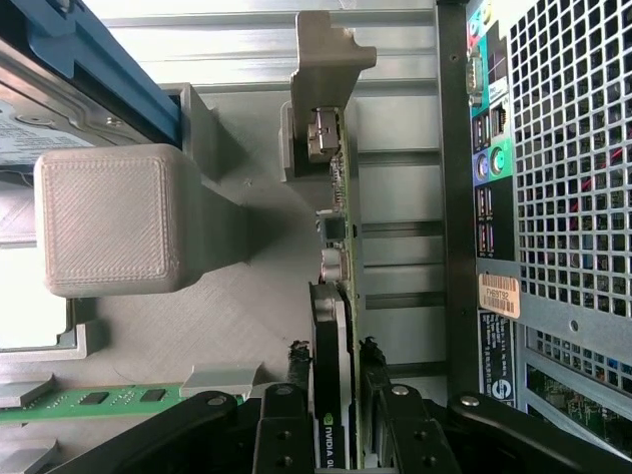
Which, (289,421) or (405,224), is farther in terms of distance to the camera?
(405,224)

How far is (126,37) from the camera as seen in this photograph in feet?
0.716

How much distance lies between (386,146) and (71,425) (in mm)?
229

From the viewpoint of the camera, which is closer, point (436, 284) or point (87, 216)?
point (87, 216)

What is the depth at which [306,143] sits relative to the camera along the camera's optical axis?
17.9 cm

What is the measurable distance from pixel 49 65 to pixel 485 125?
17.4 cm

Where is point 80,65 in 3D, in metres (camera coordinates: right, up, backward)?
(-0.060, 0.044, -0.100)

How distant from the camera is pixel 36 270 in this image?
19.3cm

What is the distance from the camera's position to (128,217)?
72mm

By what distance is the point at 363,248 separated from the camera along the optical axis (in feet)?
0.723

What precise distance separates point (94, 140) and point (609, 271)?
0.178 m

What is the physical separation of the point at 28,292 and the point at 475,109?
0.787 ft

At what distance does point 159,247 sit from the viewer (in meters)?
0.073

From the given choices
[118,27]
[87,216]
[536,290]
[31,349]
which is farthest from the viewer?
[118,27]

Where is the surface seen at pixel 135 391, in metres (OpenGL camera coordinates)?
(-0.094, -0.080, -0.203)

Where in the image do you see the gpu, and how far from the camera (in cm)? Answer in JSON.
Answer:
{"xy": [341, 237], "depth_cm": 14.1}

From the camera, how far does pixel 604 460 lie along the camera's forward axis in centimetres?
7.3

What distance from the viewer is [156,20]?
21.9 cm
